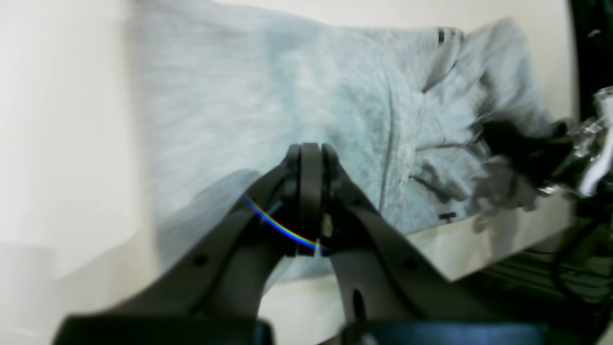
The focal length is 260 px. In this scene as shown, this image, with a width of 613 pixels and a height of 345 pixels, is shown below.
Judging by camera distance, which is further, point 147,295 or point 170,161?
point 170,161

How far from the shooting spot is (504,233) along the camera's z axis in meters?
0.351

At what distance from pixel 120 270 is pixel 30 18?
5.20 inches

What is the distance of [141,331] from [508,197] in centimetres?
39.4

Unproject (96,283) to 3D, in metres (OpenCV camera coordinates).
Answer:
(-0.111, 0.056, 0.133)

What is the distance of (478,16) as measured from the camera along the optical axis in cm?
32.0

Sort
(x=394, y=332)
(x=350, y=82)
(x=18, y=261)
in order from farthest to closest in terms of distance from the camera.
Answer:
(x=350, y=82) > (x=18, y=261) > (x=394, y=332)

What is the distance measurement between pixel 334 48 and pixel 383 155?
0.096 m

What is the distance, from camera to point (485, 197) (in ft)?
1.006

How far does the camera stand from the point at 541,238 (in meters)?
0.414

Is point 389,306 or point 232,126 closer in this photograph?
point 389,306

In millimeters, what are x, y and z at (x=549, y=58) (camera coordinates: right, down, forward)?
(399, -196, 429)

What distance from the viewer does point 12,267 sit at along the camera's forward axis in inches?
4.66

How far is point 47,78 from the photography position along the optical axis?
12.5cm

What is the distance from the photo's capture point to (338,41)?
20.6 cm

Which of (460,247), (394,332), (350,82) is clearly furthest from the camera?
(460,247)

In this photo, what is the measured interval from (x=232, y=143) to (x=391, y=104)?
140 mm

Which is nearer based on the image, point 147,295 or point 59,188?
point 147,295

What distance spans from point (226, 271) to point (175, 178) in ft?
0.354

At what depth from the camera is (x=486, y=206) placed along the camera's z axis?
0.315 m

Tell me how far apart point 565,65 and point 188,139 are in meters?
0.652

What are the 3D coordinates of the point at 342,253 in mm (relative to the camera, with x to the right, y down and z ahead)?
(11, 28, 92)

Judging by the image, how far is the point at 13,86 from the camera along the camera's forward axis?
4.68 inches
